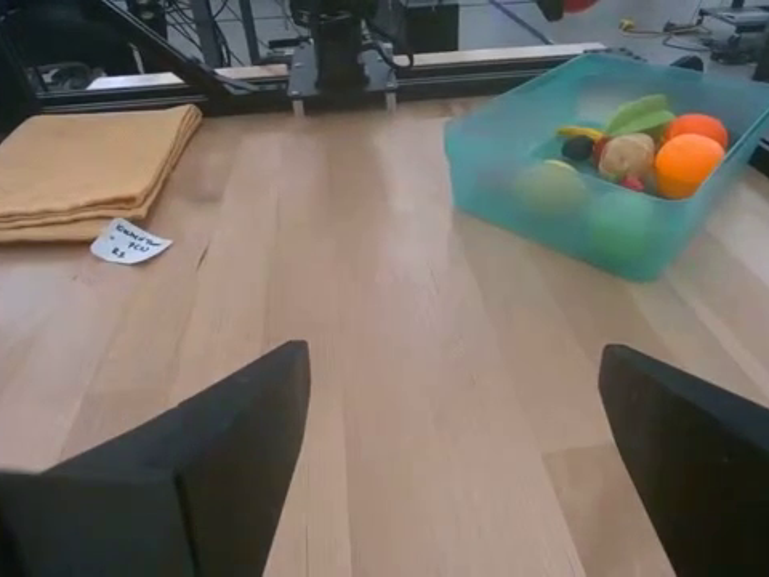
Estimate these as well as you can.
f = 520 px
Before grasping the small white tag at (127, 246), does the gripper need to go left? yep
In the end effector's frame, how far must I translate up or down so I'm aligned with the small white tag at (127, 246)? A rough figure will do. Shift 0.06 metres down.
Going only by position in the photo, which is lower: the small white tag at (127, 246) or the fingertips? The fingertips are lower in the photo.
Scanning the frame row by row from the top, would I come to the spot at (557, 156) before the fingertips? Yep.
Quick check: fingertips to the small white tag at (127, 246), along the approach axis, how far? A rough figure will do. Still 0.28 metres.
